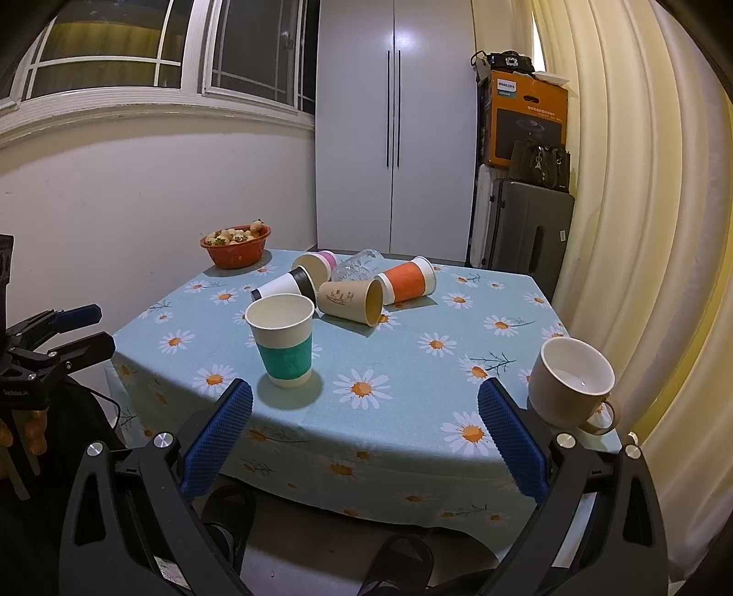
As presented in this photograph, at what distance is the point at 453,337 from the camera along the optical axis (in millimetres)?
400

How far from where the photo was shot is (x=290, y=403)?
0.288 metres

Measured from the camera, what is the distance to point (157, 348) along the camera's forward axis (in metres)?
0.353

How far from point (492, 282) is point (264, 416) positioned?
0.524 meters

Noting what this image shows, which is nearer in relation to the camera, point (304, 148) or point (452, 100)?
point (452, 100)

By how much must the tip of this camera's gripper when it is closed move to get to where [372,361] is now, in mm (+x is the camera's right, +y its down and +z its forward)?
(11, 36, 226)

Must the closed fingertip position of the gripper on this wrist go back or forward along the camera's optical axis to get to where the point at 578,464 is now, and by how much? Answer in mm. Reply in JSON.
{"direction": "back", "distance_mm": 79}

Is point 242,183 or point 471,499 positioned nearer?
point 471,499

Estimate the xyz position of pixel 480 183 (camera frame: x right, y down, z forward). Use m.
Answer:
(0.692, -0.718, 1.445)

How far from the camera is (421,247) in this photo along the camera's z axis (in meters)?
1.774

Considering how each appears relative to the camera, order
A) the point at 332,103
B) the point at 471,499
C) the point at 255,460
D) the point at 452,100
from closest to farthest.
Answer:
the point at 471,499 → the point at 255,460 → the point at 452,100 → the point at 332,103

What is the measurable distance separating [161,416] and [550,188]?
151.3cm

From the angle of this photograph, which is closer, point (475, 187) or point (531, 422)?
point (531, 422)

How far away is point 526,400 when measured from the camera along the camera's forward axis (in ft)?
0.918

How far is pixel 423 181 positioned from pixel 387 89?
63.7cm

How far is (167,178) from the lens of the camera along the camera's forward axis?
67.2cm

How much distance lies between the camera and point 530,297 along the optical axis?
51.0cm

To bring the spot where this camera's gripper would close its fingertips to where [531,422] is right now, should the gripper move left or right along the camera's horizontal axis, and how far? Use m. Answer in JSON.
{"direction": "right", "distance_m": 0.053}

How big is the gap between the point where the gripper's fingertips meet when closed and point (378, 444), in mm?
152

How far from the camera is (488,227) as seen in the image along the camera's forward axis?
54.44 inches

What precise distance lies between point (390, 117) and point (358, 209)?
0.643 metres

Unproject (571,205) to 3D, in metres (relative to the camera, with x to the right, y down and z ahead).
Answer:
(0.945, -0.453, 0.959)

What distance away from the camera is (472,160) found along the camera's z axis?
1432 millimetres

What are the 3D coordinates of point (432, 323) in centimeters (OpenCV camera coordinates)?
(11.0, 2.9, 43.3)

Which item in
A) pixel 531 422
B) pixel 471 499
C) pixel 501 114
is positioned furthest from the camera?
pixel 501 114

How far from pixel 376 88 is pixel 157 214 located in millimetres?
1429

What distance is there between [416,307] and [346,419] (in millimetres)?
257
